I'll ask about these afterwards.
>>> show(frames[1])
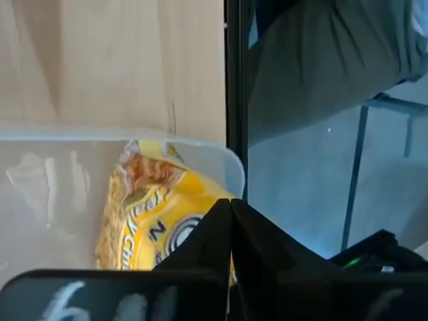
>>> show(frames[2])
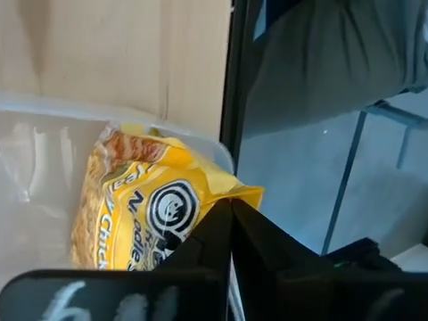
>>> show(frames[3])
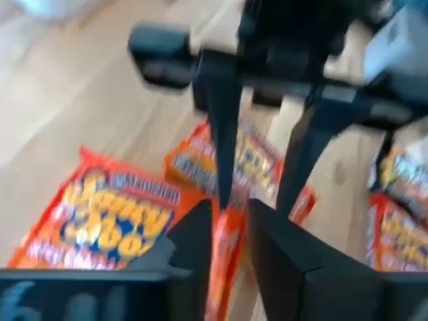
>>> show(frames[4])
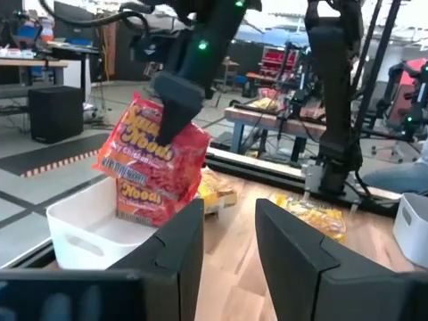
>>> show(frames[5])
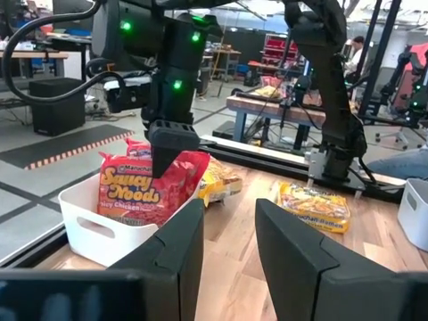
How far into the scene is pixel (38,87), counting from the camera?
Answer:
about 306.9 centimetres
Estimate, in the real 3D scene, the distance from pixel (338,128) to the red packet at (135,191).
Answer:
about 44.5 centimetres
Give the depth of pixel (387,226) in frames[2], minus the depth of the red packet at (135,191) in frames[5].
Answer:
189.5 centimetres
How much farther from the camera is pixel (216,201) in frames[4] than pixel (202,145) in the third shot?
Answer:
26.9 centimetres
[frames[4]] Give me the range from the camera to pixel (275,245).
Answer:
about 8.5 centimetres
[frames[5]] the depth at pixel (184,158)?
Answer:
about 44.2 centimetres
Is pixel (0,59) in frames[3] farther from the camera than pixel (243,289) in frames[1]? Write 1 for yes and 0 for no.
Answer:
1
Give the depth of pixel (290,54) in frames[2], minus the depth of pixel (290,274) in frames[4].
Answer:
36.1 centimetres
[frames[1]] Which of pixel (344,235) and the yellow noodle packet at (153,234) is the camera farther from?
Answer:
pixel (344,235)
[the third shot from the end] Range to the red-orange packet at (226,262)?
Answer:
about 19.2 centimetres
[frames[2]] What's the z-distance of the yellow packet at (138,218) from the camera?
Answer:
about 12.2 centimetres
